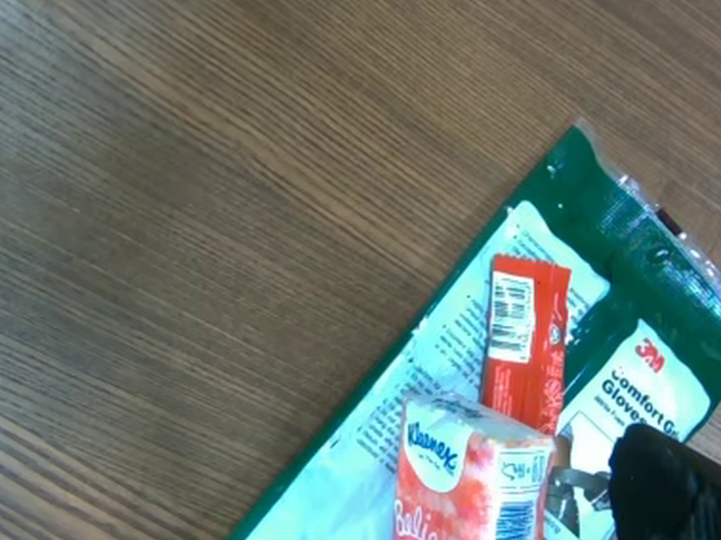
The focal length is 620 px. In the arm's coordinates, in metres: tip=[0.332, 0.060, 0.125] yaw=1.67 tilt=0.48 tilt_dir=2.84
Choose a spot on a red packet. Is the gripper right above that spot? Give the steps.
Red packet: pixel (529, 315)
Going straight down, the gripper lands at: (217, 329)
Gap right in the picture ≈ 0.115 m
Gap up in the picture ≈ 0.006 m
Picture right, in the arm's axes = (cos(yaw), sin(yaw)) = (cos(1.67), sin(1.67)) = (-0.099, 0.995)
Picture up, in the arm's axes = (-sin(yaw), cos(yaw)) = (-0.995, -0.099)
Move = gap right · picture right + gap up · picture up = 0.115 · (-0.099, 0.995) + 0.006 · (-0.995, -0.099) = (-0.017, 0.114) m
Target = tip + move = (0.332, 0.060) + (-0.017, 0.114) = (0.315, 0.174) m
Length of the move = √((-0.017)² + 0.114²) = 0.115 m
Lined up (within 0.02 m)? 0.115 ≥ 0.02, so no
